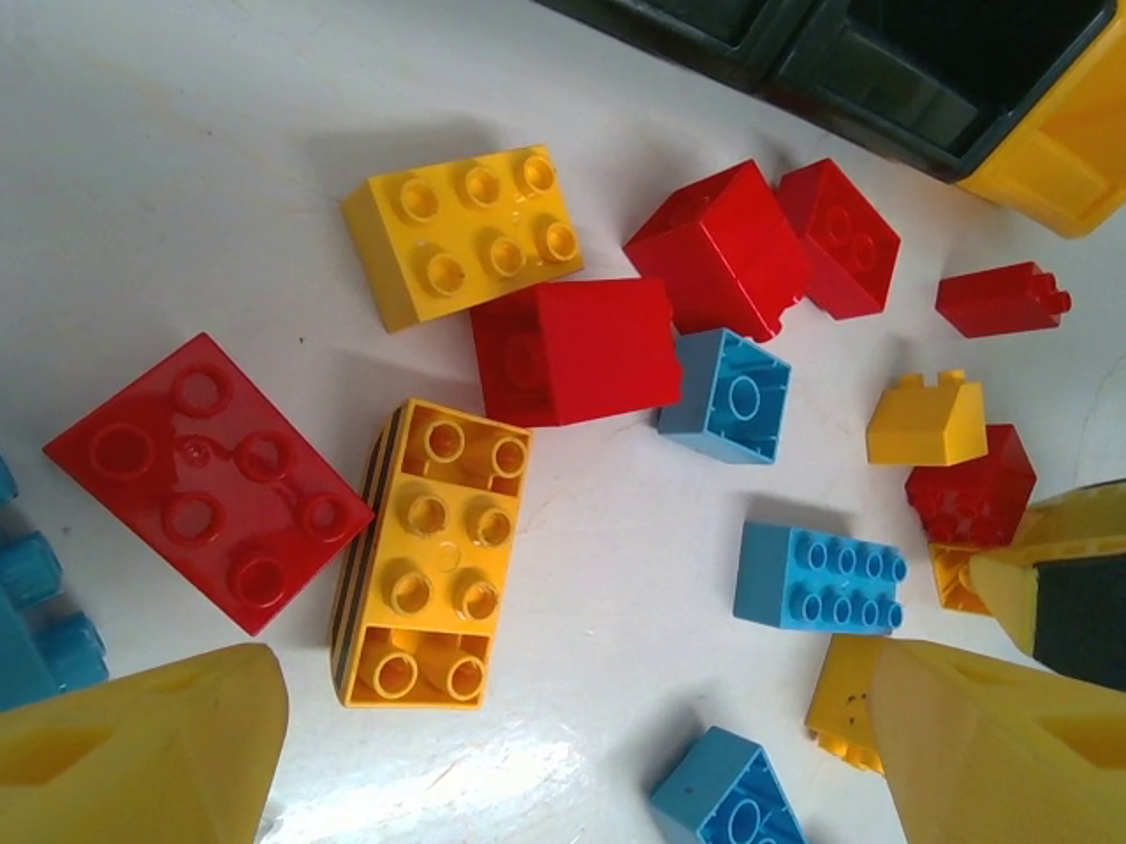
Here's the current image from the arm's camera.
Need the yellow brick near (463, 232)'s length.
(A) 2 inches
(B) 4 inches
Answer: A
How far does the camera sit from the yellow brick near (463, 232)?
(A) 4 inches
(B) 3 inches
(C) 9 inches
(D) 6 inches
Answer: D
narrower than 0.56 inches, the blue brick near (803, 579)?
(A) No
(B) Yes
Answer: A
